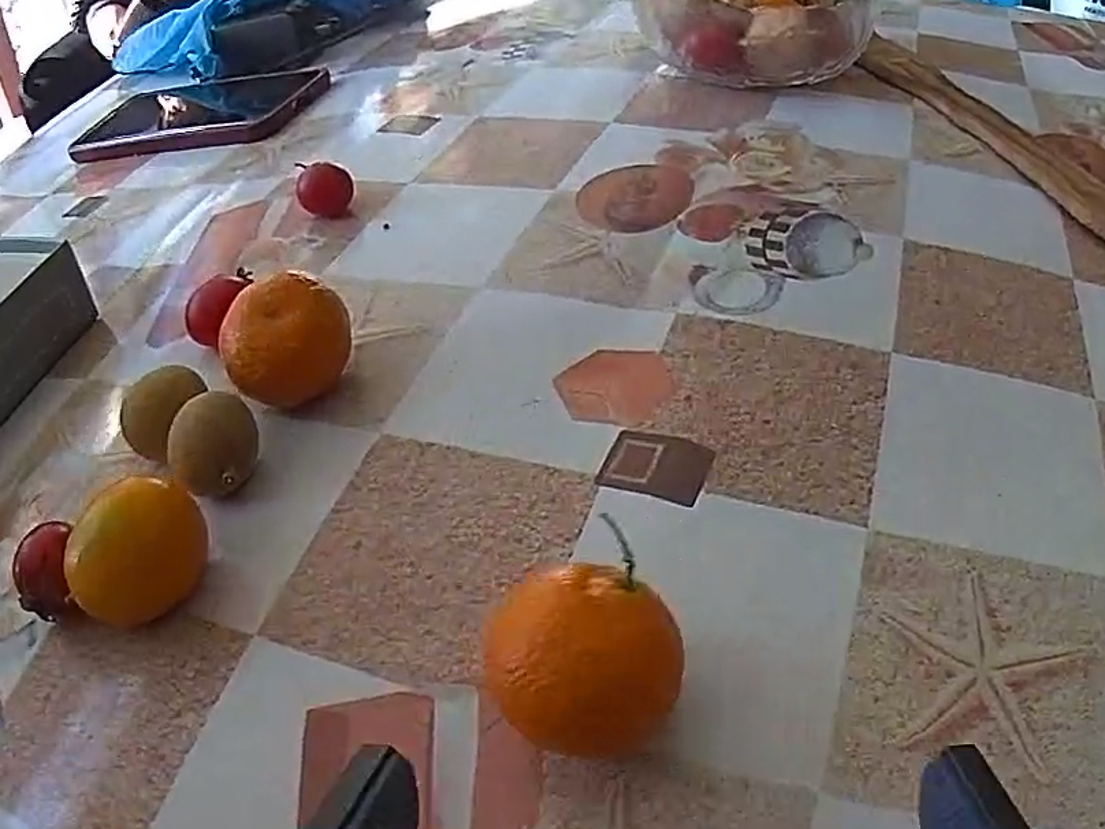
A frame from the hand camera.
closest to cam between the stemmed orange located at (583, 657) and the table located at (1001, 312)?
The stemmed orange is closest.

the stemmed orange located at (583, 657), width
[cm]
It's about 3.4 cm across.

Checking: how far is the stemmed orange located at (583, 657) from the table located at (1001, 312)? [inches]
About 7.1 in apart.

